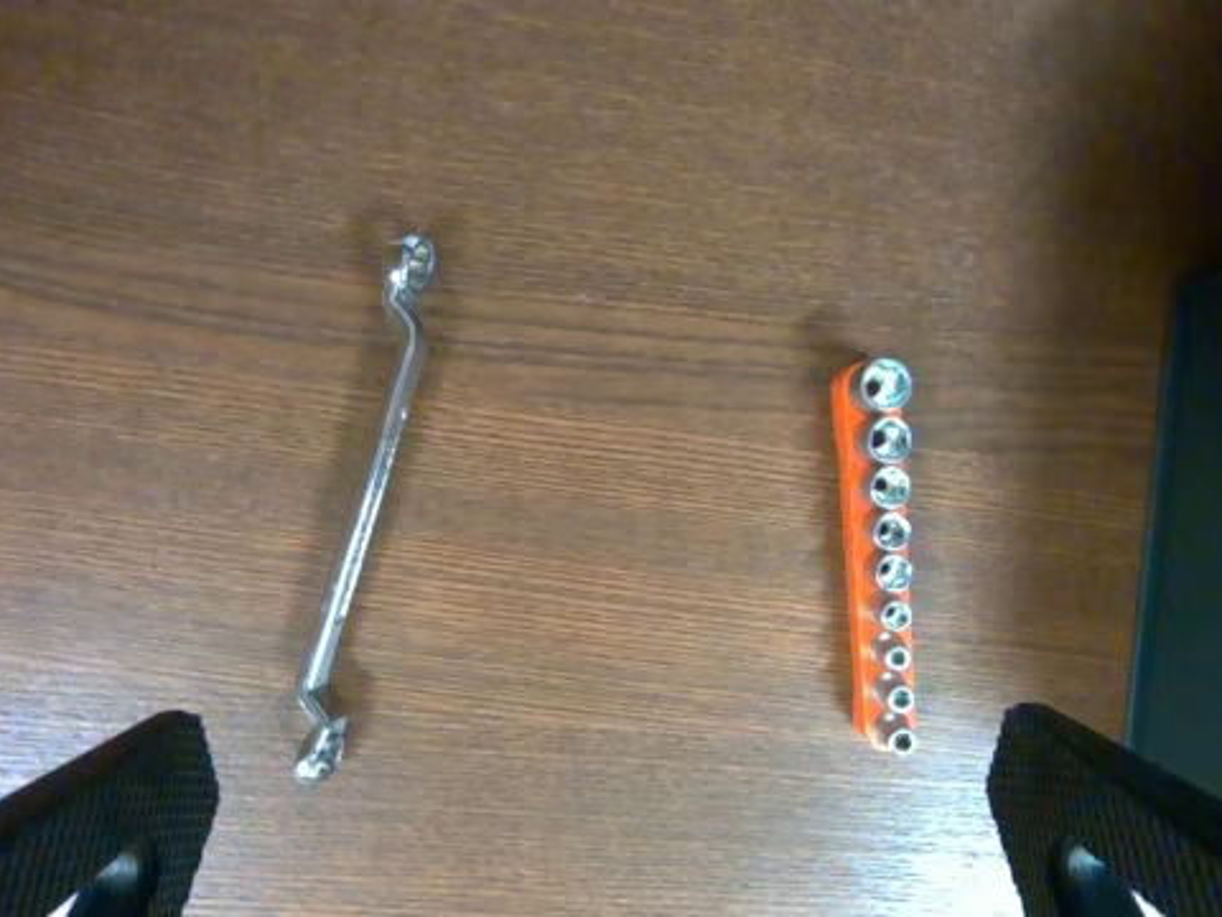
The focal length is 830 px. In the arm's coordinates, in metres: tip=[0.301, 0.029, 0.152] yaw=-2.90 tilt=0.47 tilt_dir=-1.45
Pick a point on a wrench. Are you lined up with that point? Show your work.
Wrench: at (411, 276)
Spot straight below the gripper: (571, 576)
Error right in the image ~ -0.049 m
Error up in the image ~ 0.090 m
Image right, in the arm's axes = (cos(yaw), sin(yaw)) = (cos(-2.90), sin(-2.90)) = (-0.971, -0.239)
Image up, in the arm's axes = (-sin(yaw), cos(yaw)) = (0.239, -0.971)
Move = error right * image right + error up * image up = -0.049 * (-0.971, -0.239) + 0.090 * (0.239, -0.971) = (0.069, -0.076) m
Goal = tip + move = (0.301, 0.029) + (0.069, -0.076) = (0.370, -0.047) m
Distance to move = sqrt(0.069**2 + (-0.076)**2) = 0.103 m
Lined up (within 0.02 m)? 0.103 >= 0.02, so no
